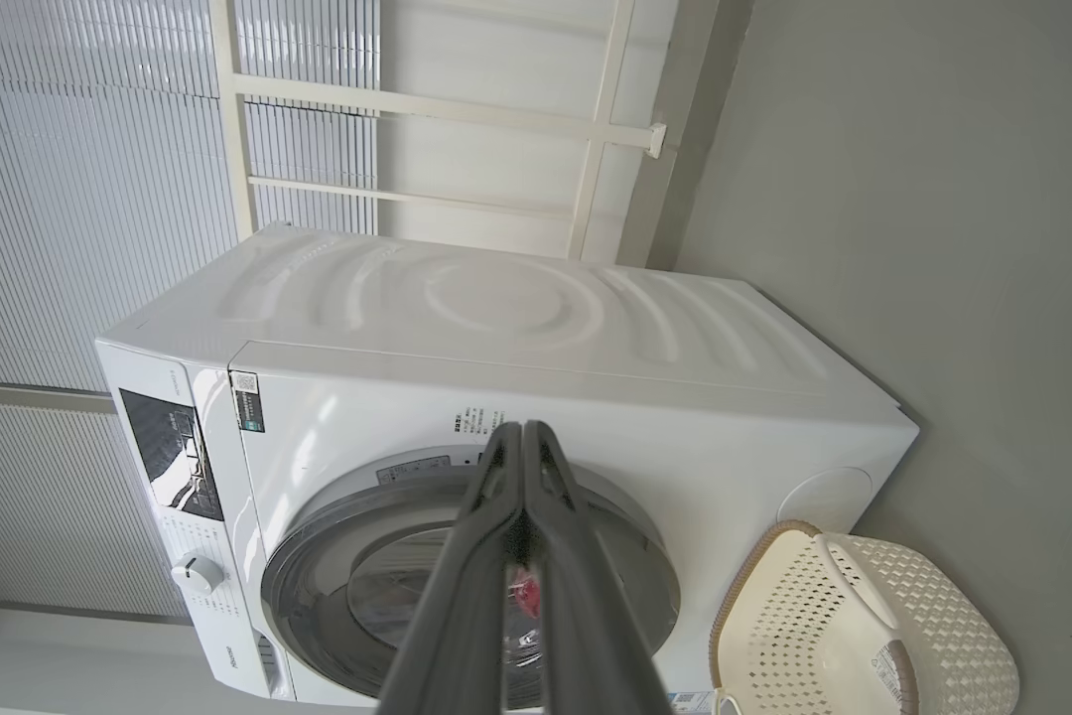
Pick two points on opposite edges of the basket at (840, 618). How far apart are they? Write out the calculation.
True size ≈ 26.7 cm
Endpoints: (717, 618), (983, 618)
Size in the image = 983 − 717 = 266 px
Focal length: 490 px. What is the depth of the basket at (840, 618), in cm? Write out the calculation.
Depth = focal length × true size / size in the image = 490 × 26.7 / 266 = 49.2 cm
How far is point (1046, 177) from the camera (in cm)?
37.9
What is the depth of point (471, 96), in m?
1.141
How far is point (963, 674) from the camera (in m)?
0.352
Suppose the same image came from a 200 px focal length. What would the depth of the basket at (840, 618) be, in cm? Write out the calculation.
Depth = focal length × true size / size in the image = 200 × 26.7 / 266 = 20.1 cm
